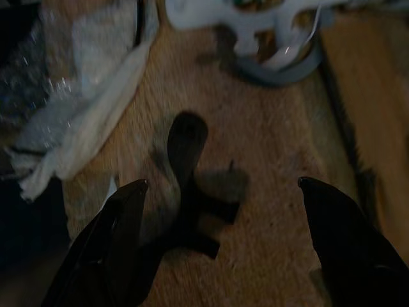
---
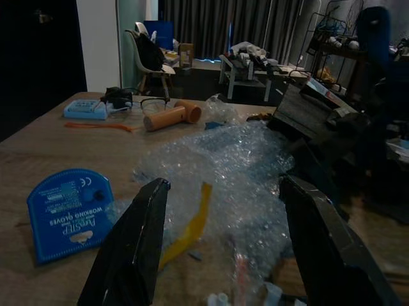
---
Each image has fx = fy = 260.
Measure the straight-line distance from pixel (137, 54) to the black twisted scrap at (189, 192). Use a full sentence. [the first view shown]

The distance from pixel (137, 54) to the black twisted scrap at (189, 192) is 0.09 m.

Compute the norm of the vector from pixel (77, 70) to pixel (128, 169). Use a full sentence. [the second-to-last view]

Taking depth into account, pixel (77, 70) and pixel (128, 169) are 0.07 m apart.

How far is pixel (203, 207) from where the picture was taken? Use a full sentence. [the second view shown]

The z-distance from the camera to pixel (203, 207) is 0.23 m.

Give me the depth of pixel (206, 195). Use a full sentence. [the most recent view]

The camera's distance to pixel (206, 195) comes out to 0.24 m.

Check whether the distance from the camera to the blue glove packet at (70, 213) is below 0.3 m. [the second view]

yes

